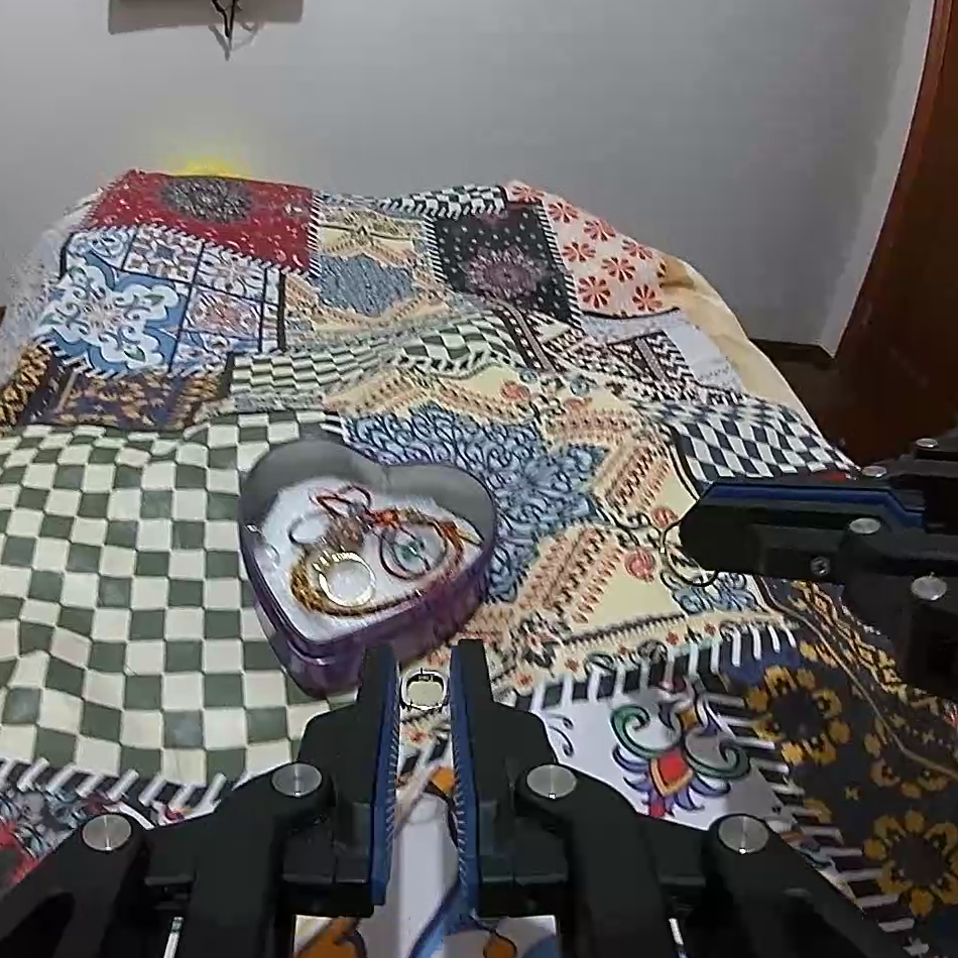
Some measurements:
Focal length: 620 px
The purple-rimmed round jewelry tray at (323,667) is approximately 9.6 cm in width.
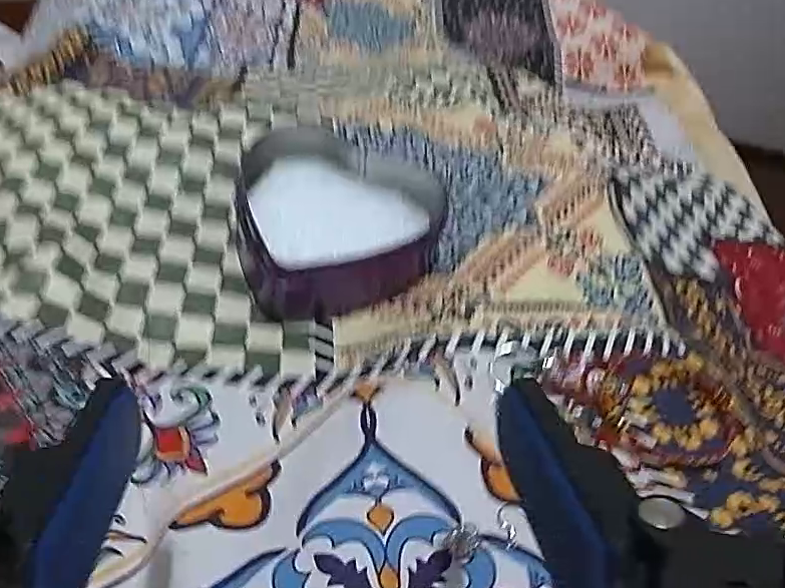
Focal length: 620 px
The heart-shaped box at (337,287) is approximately 9.1 cm in width.
